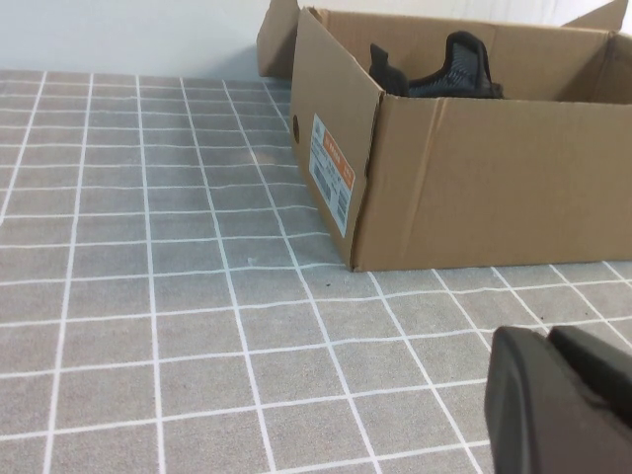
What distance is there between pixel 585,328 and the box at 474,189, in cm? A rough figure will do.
12 cm.
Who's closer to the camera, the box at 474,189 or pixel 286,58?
The box at 474,189.
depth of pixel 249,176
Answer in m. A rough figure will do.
0.52 m.
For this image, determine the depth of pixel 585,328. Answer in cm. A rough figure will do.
39 cm.
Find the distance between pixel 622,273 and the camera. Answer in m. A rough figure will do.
0.45 m.
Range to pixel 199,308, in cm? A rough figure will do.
36 cm.
